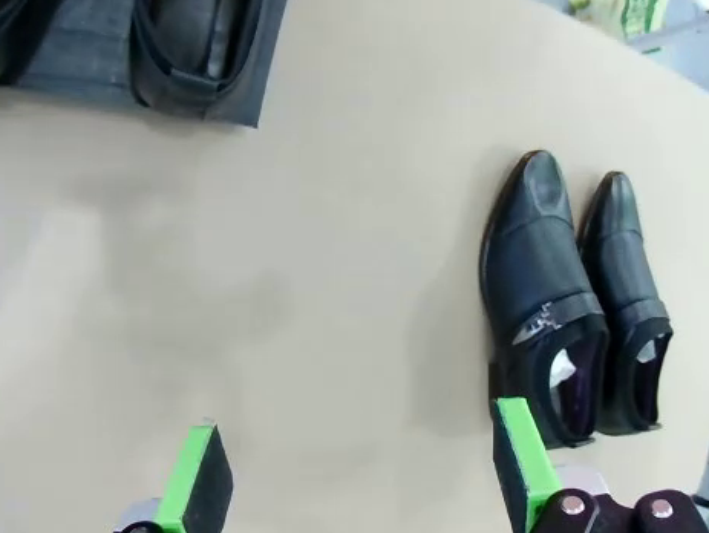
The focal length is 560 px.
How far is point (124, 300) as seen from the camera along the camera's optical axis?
0.384m

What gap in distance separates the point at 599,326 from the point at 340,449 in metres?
0.246

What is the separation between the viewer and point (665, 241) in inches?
24.61

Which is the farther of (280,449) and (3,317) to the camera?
(280,449)

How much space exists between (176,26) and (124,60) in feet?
0.161

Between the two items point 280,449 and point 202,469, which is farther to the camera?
point 280,449

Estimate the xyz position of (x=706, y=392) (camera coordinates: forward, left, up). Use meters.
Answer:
(0.692, -0.520, -0.184)

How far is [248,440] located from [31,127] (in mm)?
293

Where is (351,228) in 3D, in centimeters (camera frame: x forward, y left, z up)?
(45.4, 0.2, 3.1)

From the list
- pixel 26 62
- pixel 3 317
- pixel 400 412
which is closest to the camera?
pixel 26 62

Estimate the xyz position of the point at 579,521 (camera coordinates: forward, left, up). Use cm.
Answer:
(8.8, -4.1, -4.6)

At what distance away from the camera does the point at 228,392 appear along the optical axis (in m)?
0.418

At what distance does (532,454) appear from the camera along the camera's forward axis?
11.3 centimetres

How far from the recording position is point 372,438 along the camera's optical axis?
0.471 meters

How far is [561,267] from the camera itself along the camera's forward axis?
0.468 metres

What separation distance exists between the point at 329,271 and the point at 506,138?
0.721ft

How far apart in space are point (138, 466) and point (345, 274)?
22.7 cm

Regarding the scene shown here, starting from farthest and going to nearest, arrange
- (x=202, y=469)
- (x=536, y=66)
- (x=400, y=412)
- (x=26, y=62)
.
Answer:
(x=536, y=66), (x=400, y=412), (x=26, y=62), (x=202, y=469)

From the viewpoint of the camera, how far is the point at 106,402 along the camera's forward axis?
1.246ft

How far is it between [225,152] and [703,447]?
785mm

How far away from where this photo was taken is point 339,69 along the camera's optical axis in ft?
1.453

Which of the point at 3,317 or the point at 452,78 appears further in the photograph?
the point at 452,78

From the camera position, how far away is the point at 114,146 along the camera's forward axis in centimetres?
37.5
